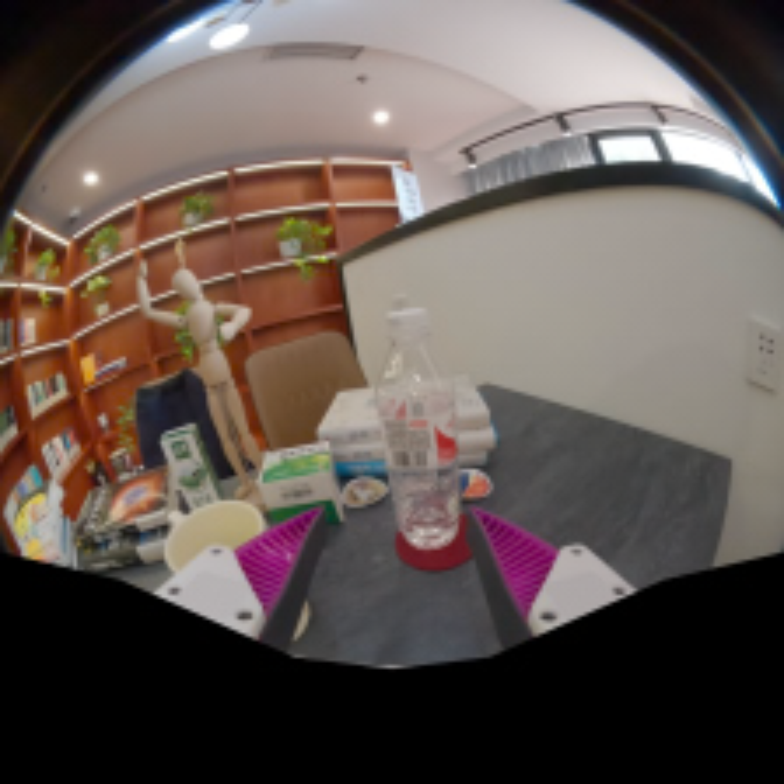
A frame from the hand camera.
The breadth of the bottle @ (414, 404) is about 5.2 cm.
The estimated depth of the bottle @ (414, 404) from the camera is 21.5 cm.
